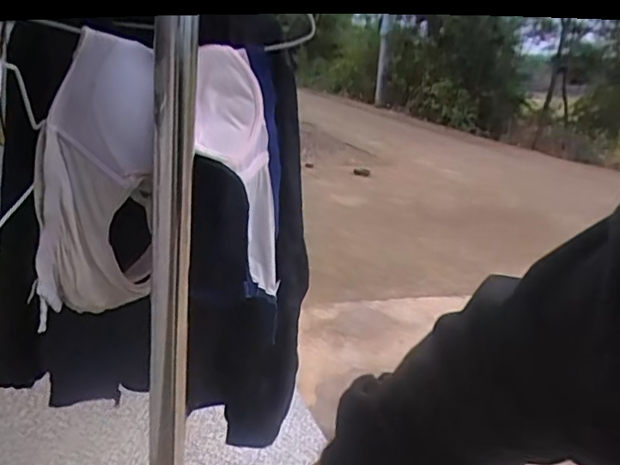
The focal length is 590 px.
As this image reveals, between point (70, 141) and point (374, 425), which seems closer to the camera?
point (374, 425)

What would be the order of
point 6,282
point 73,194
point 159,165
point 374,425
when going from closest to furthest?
point 374,425, point 159,165, point 73,194, point 6,282

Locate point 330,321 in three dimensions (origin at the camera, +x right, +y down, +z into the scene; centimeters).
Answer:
(10.0, 44.1, 290.7)

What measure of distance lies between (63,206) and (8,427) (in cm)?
125.3

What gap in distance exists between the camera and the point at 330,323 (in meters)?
2.881

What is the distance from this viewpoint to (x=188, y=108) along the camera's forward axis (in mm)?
626

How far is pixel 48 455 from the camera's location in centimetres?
165.1

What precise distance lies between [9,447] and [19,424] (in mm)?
71

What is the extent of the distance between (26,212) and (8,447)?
1.200m

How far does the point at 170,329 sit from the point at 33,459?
121.3 cm

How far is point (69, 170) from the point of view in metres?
0.717

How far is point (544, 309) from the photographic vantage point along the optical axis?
0.331 m

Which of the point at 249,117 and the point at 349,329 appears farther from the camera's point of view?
the point at 349,329

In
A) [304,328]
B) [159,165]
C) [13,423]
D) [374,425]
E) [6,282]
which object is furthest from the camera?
[304,328]

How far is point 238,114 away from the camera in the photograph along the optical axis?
739mm

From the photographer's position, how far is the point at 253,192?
748 millimetres

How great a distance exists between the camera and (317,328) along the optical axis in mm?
2759

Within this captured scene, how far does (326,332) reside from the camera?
277.1 cm

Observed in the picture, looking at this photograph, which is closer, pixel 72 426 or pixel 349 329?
pixel 72 426

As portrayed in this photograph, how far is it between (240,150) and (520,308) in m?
0.455

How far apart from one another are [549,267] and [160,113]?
45.1 cm

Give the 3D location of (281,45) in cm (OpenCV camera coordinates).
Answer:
(-4.0, -26.1, 81.7)

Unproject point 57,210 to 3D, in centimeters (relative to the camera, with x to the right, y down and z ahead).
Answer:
(-31.2, -2.7, 72.2)
